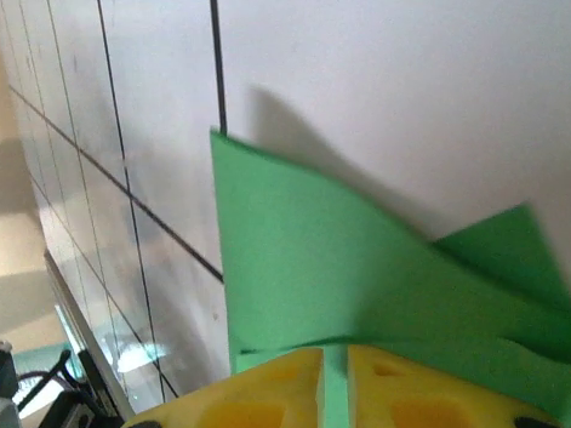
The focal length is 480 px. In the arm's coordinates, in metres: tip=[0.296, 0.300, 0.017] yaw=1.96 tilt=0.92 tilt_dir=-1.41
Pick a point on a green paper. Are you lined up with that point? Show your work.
Green paper: pixel (321, 268)
Where the gripper would land if it went straight down: (345, 366)
Gap right in the image: about -0.008 m
Gap up in the image: about 0.018 m
Image right, in the arm's axes = (cos(yaw), sin(yaw)) = (cos(1.96), sin(1.96)) = (-0.379, 0.925)
Image up, in the arm's axes = (-sin(yaw), cos(yaw)) = (-0.925, -0.379)
Move = gap right * image right + gap up * image up = -0.008 * (-0.379, 0.925) + 0.018 * (-0.925, -0.379) = (-0.014, -0.014) m
Goal = tip + move = (0.296, 0.300) + (-0.014, -0.014) = (0.282, 0.286) m
Length of the move = sqrt((-0.014)^2 + (-0.014)^2) = 0.01980 m
Lined up (within 0.02 m)? 0.01980 < 0.02, so yes
